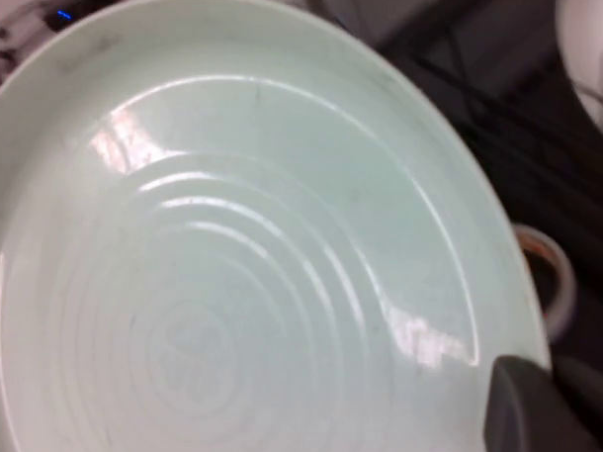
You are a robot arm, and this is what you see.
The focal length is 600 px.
**Question:** How much further from the camera does the point at column 582, row 260 appear to be than the point at column 225, row 435? (Unit: inches) Number only.
**Answer:** 10

**Question:** Give the depth of the plate at column 234, row 256 relative to the camera. (Unit: inches) Number only.
**Answer:** 7

**Question:** Is the point at column 385, row 279 more than 3 inches from where the picture was taken? (Y/N)
**Answer:** Y

**Question:** From this vantage point, how far off is the point at column 332, row 266? (Unit: inches) Number only.
**Answer:** 6

